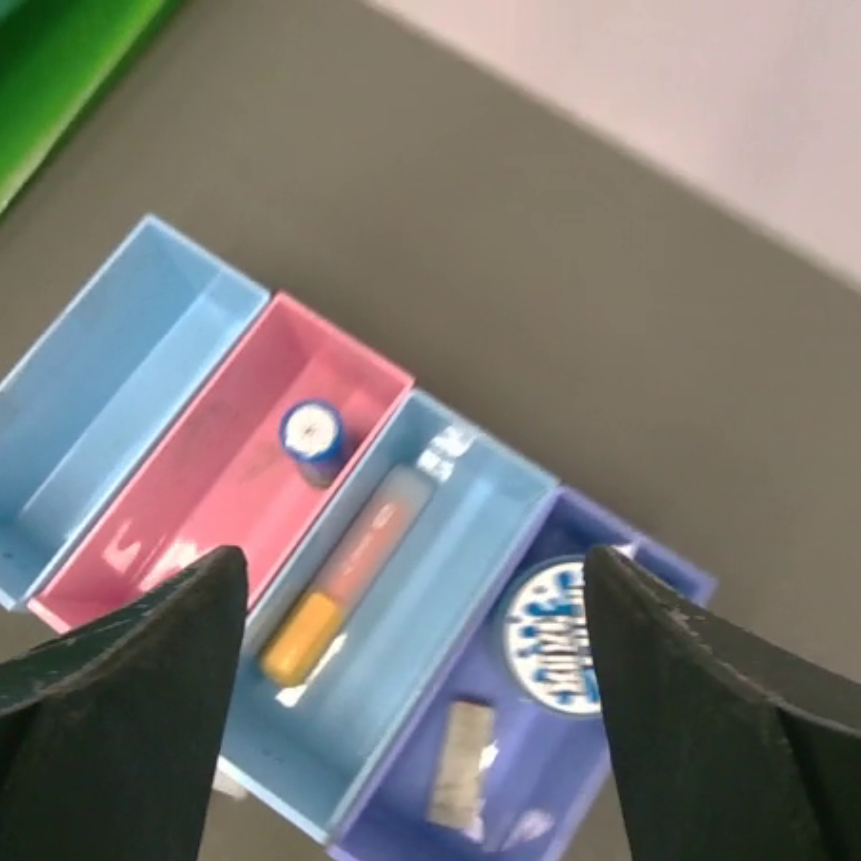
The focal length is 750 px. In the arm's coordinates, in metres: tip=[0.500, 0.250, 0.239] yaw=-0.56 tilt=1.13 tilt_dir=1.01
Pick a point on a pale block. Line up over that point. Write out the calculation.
Pale block: pixel (460, 761)
Spot straight below the gripper: (423, 618)
Error right in the image ≈ 0.018 m
Error up in the image ≈ -0.066 m
Image right, in the arm's axes = (cos(yaw), sin(yaw)) = (cos(-0.56), sin(-0.56)) = (0.847, -0.531)
Image up, in the arm's axes = (-sin(yaw), cos(yaw)) = (0.531, 0.847)
Move = error right * image right + error up * image up = 0.018 * (0.847, -0.531) + (-0.066) * (0.531, 0.847) = (-0.020, -0.065) m
Target = tip + move = (0.500, 0.250) + (-0.020, -0.065) = (0.480, 0.185) m
Length of the move = sqrt((-0.020)^2 + (-0.065)^2) = 0.068 m
Lined up already (within 0.02 m)? 0.068 >= 0.02, so no
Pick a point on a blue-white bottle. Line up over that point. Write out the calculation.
Blue-white bottle: pixel (310, 432)
Spot straight below the gripper: (423, 618)
Error right in the image ≈ -0.048 m
Error up in the image ≈ 0.075 m
Image right, in the arm's axes = (cos(yaw), sin(yaw)) = (cos(-0.56), sin(-0.56)) = (0.847, -0.531)
Image up, in the arm's axes = (-sin(yaw), cos(yaw)) = (0.531, 0.847)
Move = error right * image right + error up * image up = -0.048 * (0.847, -0.531) + 0.075 * (0.531, 0.847) = (-0.001, 0.089) m
Target = tip + move = (0.500, 0.250) + (-0.001, 0.089) = (0.499, 0.339) m
Length of the move = sqrt((-0.001)^2 + 0.089^2) = 0.089 m
Lined up already (within 0.02 m)? 0.089 >= 0.02, so no
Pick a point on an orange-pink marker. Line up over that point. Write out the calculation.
Orange-pink marker: pixel (343, 580)
Spot straight below the gripper: (423, 618)
Error right in the image ≈ -0.039 m
Error up in the image ≈ 0.018 m
Image right, in the arm's axes = (cos(yaw), sin(yaw)) = (cos(-0.56), sin(-0.56)) = (0.847, -0.531)
Image up, in the arm's axes = (-sin(yaw), cos(yaw)) = (0.531, 0.847)
Move = error right * image right + error up * image up = -0.039 * (0.847, -0.531) + 0.018 * (0.531, 0.847) = (-0.023, 0.036) m
Target = tip + move = (0.500, 0.250) + (-0.023, 0.036) = (0.477, 0.286) m
Length of the move = sqrt((-0.023)^2 + 0.036^2) = 0.043 m
Lined up already (within 0.02 m)? 0.043 >= 0.02, so no
